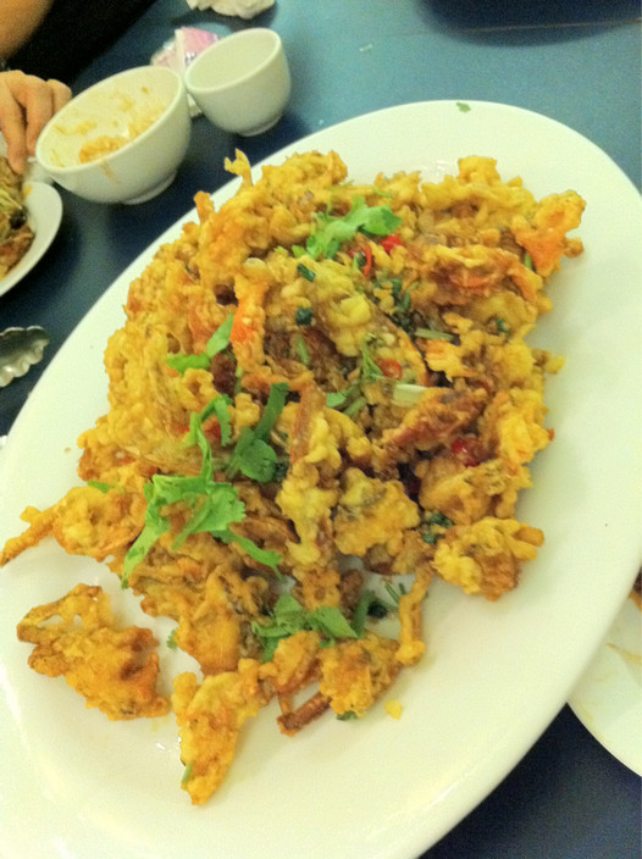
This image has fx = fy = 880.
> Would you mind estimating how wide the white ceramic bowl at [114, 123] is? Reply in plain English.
To grasp the white ceramic bowl at [114, 123], the gripper must open about 10.7 cm.
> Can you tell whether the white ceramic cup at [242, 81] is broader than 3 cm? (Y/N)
Y.
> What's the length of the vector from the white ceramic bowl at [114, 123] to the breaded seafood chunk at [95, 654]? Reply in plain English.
distance from the white ceramic bowl at [114, 123] to the breaded seafood chunk at [95, 654] is roughly 39.6 cm
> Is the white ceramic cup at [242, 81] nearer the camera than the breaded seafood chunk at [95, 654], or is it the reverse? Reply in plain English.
Between the white ceramic cup at [242, 81] and the breaded seafood chunk at [95, 654], the one more in the foreground is the breaded seafood chunk.
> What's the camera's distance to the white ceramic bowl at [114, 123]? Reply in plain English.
The camera sees the white ceramic bowl at [114, 123] at a depth of 62.5 cm.
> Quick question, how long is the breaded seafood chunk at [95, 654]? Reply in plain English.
The longest visible dimension of the breaded seafood chunk at [95, 654] is 7.6 cm.
